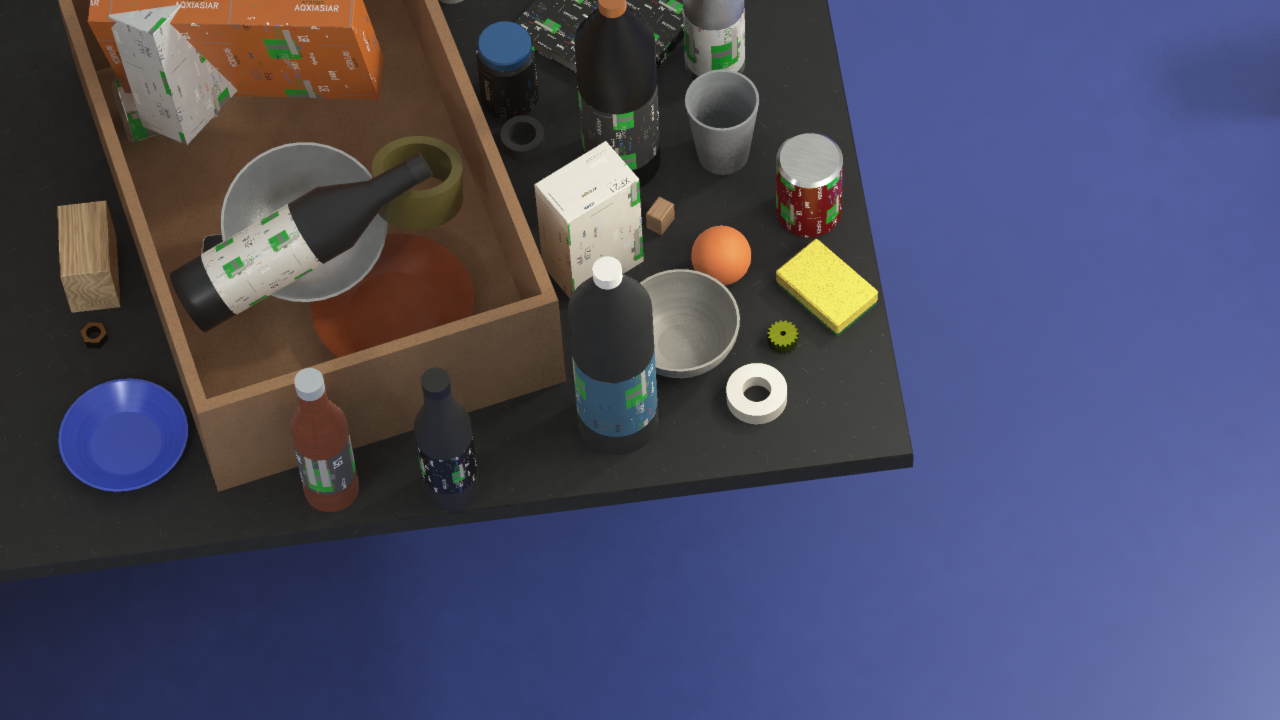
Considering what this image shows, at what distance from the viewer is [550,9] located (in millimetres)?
4336

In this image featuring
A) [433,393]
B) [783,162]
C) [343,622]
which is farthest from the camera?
[343,622]

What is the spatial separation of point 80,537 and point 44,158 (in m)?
0.501

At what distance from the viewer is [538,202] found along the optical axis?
4060mm

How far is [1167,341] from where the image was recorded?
5007 mm

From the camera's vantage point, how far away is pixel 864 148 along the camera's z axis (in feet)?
17.002

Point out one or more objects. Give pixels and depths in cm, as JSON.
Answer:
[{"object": "sponge", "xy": [826, 287], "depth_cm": 412.3}, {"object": "plate", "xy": [396, 297], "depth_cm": 415.6}]

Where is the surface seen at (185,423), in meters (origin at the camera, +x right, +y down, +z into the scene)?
(-0.497, 0.069, 4.063)

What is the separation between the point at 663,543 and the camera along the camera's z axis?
4874 millimetres

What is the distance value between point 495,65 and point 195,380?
1.774 ft

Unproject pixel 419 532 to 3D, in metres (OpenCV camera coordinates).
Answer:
(-0.290, 0.227, 4.893)

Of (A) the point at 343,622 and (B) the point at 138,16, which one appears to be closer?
(B) the point at 138,16

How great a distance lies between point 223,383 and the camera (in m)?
4.111

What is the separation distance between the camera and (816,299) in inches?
162.03

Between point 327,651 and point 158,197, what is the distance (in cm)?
81.3

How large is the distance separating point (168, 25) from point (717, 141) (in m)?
0.623

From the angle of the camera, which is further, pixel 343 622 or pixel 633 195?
pixel 343 622

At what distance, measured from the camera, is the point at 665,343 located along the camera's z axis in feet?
13.511
